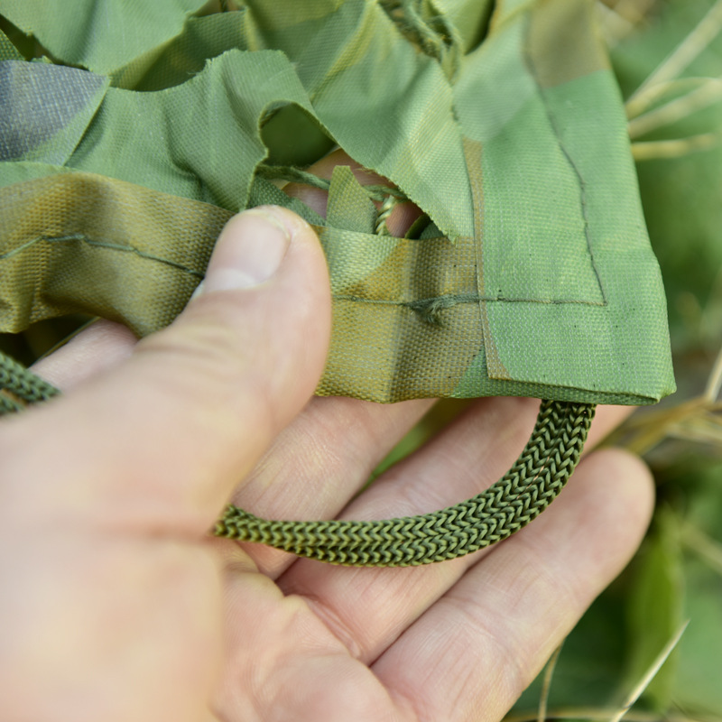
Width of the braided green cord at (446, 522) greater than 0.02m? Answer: No
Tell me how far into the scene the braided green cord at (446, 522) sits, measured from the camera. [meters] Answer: 0.172m
